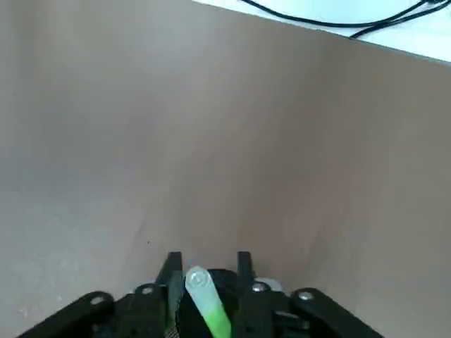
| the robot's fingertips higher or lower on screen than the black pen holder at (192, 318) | higher |
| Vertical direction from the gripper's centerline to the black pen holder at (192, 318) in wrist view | down |
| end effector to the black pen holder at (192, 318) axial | 0.078 m |
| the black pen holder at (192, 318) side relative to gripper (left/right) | left |
